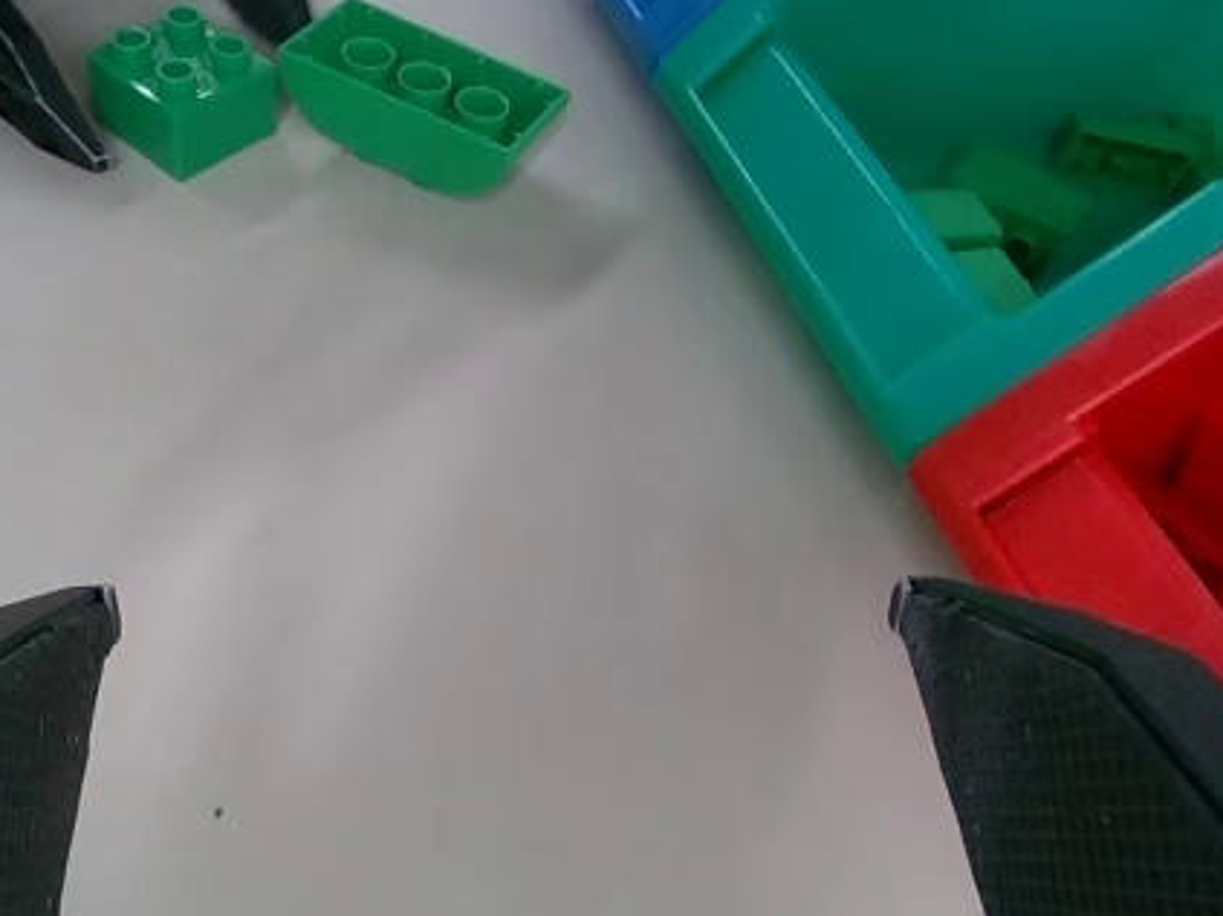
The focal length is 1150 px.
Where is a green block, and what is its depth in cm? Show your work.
Location: (426, 108)
Edge pixels: (384, 166), (441, 36)
Apparent size = sqrt((441 - 384)^2 + (166 - 36)^2) = 142 px
Actual size ≈ 3.2 cm
Distance from the camera = focal length * actual size / apparent size = 1150 * 3.2 / 142 = 25.9 cm
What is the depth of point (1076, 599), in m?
0.178
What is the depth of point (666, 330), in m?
0.268
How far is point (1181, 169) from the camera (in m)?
0.288
